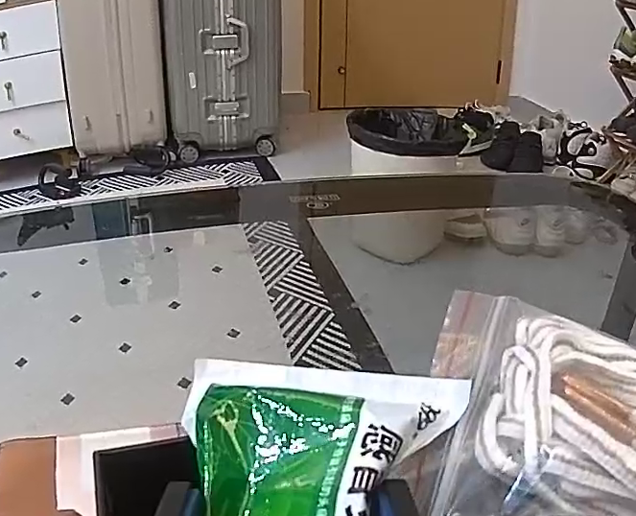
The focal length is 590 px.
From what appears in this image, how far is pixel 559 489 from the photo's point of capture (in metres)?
0.113

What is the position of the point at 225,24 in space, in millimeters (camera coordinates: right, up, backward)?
(-258, 689, -1617)

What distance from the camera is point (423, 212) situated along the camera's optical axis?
1.655 ft

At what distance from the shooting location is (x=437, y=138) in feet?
4.215

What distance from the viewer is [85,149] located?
170.9cm

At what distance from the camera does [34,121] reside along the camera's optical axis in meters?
1.618

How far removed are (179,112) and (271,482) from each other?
1.747 meters

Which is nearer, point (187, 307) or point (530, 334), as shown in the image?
point (530, 334)

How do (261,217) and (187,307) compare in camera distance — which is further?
(261,217)

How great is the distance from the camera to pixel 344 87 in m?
2.359

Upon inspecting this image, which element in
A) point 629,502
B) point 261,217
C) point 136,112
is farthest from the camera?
point 136,112

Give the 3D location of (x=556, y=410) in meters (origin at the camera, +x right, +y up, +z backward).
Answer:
(0.054, -0.033, -0.122)

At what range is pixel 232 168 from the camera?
1772 millimetres

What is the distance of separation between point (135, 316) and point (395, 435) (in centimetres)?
25.3

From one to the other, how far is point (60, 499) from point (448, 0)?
2.468 metres

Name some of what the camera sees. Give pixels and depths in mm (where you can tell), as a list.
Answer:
- rope bag [628, 448]
- green-and-white medicine packet [264, 477]: 116 mm
- glass table [62, 323]
- open black box [123, 488]: 141 mm

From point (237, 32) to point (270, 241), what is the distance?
1.374 m

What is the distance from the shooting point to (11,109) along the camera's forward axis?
5.163ft
